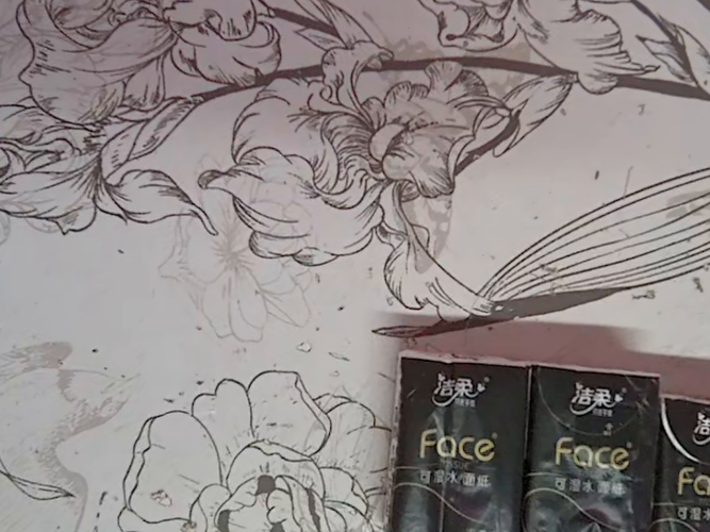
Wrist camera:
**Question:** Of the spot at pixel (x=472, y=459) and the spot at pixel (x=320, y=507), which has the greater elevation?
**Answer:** the spot at pixel (x=472, y=459)

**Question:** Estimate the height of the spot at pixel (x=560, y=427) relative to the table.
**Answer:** roughly 1 inch

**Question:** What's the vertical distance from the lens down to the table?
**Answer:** roughly 10 inches

